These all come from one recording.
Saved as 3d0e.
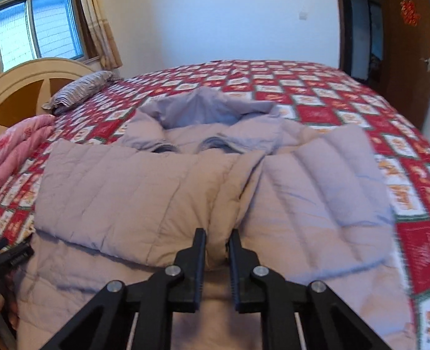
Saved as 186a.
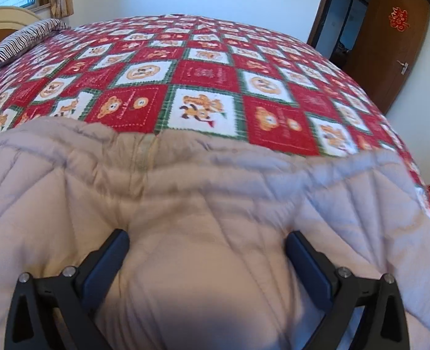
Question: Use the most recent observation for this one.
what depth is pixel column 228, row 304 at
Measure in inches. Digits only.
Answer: 2.7

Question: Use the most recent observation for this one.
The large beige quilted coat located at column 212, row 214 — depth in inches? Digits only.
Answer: 4.2

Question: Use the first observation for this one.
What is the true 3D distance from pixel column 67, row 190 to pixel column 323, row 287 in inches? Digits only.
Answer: 10.2

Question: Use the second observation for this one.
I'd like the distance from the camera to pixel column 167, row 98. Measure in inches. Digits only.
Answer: 8.3

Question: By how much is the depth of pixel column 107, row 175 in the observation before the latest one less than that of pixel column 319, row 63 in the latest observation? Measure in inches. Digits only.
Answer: 12.4

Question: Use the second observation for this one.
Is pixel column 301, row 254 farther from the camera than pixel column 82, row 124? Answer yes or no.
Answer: No.

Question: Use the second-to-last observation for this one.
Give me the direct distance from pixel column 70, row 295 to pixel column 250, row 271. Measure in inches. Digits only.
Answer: 7.0

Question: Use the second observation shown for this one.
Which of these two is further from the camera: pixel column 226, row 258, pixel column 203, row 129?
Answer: pixel column 203, row 129

